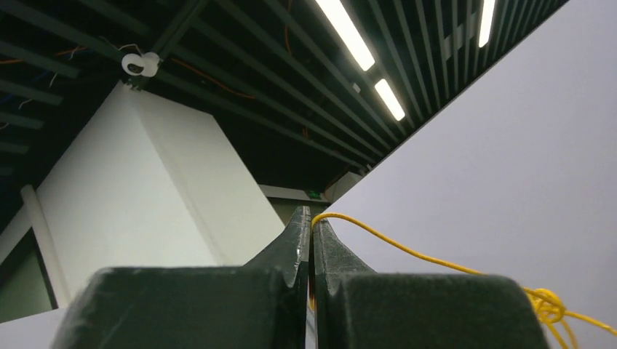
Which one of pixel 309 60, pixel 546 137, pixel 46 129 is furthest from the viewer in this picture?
pixel 309 60

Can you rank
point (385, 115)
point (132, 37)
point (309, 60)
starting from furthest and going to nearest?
point (385, 115) → point (309, 60) → point (132, 37)

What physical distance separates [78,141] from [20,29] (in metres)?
0.552

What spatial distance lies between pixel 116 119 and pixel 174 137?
0.853 ft

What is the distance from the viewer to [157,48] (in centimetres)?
129.8

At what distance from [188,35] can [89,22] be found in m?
0.433

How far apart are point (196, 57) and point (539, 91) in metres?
1.452

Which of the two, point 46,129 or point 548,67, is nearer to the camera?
point 548,67

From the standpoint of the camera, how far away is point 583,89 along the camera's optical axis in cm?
59.0

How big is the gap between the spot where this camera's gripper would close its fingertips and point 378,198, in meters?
0.596

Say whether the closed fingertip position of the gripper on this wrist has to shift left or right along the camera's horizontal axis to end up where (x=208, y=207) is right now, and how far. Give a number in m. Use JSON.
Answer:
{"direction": "left", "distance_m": 0.446}

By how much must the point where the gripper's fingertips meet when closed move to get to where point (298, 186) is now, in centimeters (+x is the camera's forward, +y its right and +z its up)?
(345.2, -17.6, -8.2)

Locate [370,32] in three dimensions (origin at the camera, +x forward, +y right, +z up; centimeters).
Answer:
(223.8, 40.5, 104.1)

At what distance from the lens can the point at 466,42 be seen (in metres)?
3.103

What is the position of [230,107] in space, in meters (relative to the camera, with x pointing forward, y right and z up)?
(1.962, -0.524, 0.436)

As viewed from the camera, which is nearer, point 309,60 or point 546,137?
point 546,137

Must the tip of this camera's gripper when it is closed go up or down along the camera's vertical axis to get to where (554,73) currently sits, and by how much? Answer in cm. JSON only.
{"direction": "up", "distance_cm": 22.5}

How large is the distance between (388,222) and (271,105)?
62.60 inches

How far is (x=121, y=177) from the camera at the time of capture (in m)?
1.347

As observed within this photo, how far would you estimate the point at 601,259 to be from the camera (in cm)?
55.4

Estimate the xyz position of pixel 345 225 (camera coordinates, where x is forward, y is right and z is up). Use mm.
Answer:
(759, 77, -114)

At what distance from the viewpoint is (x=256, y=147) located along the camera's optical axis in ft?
8.622

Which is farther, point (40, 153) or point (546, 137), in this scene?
point (40, 153)

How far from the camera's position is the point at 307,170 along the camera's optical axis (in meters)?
3.429

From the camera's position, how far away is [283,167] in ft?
10.215

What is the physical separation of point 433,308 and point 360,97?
110.38 inches

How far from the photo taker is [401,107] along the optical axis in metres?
3.355
